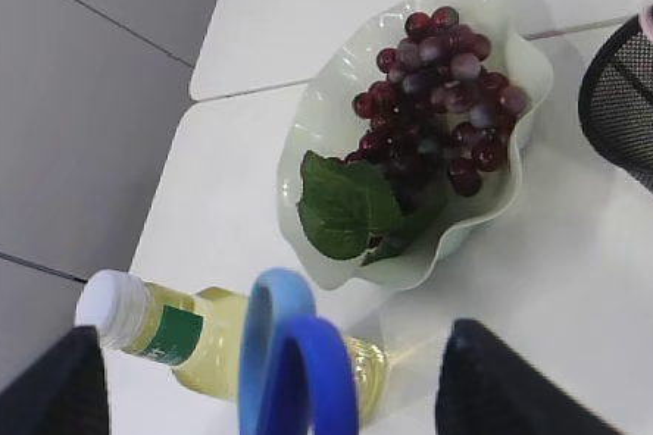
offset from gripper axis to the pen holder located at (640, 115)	right: 18.7 centimeters, down: 4.1 centimeters
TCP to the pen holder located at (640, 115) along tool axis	23.6 centimeters
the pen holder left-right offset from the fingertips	right: 18.7 centimeters
